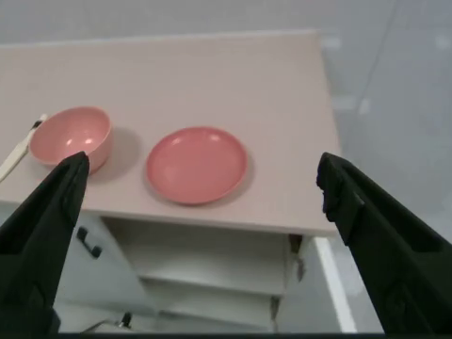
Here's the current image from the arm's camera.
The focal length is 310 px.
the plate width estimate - 17cm.
